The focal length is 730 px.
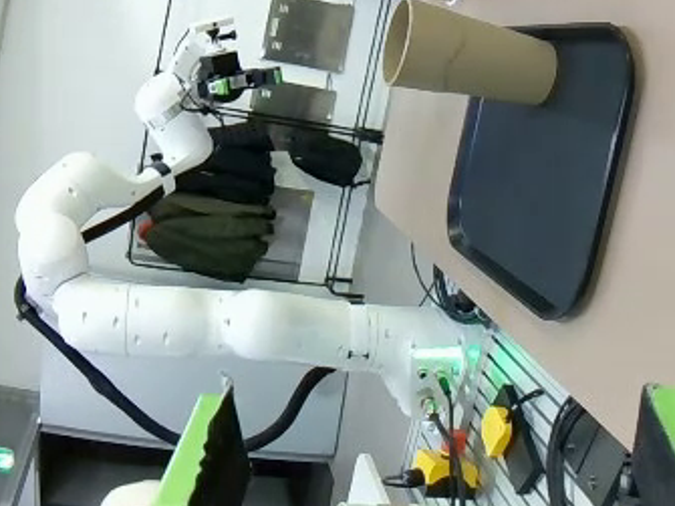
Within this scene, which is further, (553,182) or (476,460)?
(476,460)

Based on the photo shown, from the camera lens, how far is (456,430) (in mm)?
1083

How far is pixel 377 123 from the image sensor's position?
179.37 inches

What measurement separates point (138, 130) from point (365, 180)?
57.50 inches

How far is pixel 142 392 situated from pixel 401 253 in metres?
1.873

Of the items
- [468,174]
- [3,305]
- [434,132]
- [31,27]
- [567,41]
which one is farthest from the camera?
[3,305]

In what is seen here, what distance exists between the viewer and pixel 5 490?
13.995 feet

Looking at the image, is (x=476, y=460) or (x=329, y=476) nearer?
(x=476, y=460)

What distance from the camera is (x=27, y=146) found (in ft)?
14.199

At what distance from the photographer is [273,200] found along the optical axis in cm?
453.9

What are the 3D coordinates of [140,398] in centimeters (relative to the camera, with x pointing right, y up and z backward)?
(-123.9, -90.5, -440.6)

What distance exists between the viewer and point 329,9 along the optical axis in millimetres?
4333

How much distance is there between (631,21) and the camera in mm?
554

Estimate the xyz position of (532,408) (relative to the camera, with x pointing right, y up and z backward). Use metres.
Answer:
(0.252, -0.206, -0.920)

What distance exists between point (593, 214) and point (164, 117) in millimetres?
919

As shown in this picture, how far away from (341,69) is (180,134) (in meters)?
3.265

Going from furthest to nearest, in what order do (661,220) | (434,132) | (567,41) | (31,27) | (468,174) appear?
(31,27) → (434,132) → (468,174) → (567,41) → (661,220)

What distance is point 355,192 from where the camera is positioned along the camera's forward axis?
15.255ft

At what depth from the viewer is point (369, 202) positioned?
4613 mm

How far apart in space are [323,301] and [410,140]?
0.285 metres

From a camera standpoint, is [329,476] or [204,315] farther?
[329,476]

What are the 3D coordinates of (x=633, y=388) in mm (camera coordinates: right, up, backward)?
(217, -103, -505)

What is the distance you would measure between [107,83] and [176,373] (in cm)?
182.0
